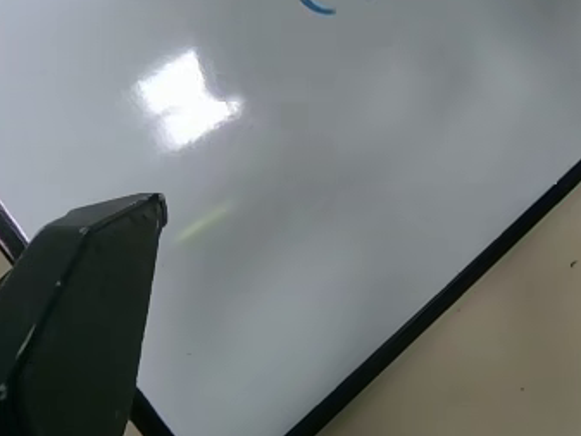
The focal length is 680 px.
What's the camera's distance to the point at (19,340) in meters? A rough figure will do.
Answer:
0.06 meters.
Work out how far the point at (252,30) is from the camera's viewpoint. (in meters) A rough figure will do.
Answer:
0.16 meters.
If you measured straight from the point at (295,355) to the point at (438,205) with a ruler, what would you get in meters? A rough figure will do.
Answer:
0.05 meters.
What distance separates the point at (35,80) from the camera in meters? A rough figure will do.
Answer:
0.15 meters.
